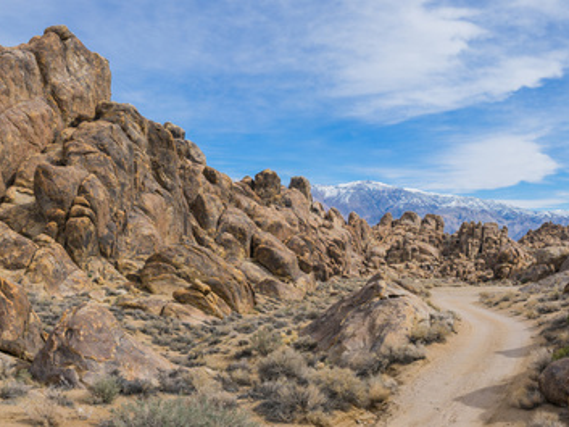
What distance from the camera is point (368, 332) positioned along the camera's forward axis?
2260 centimetres

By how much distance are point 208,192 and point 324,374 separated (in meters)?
43.2

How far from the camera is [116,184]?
47.6m

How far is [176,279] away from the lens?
41307 millimetres

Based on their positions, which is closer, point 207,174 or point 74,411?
point 74,411

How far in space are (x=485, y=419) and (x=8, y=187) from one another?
42.2 m

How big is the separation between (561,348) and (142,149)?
44.8 metres

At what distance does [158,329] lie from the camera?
29106 mm

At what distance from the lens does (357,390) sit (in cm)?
1700

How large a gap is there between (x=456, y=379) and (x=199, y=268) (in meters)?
26.4

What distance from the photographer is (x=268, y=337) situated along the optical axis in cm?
2426

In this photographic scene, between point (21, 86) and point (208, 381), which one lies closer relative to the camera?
point (208, 381)

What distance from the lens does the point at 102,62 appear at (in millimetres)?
59063

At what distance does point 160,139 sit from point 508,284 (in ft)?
164

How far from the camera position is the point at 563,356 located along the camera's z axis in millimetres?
17259

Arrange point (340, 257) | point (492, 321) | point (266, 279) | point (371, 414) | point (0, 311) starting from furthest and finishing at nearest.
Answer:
point (340, 257) → point (266, 279) → point (492, 321) → point (0, 311) → point (371, 414)

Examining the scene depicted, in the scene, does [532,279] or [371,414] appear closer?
[371,414]

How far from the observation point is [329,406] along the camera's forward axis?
16.4 meters

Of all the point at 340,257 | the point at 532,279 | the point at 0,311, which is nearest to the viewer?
the point at 0,311

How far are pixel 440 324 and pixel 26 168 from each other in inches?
1461

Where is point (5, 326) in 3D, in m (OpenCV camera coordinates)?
(-9.69, 4.07, 20.48)

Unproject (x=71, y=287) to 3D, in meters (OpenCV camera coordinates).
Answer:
(-14.53, 5.28, 39.40)

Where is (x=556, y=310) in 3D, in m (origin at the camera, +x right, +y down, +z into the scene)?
(17.15, 6.16, 28.79)
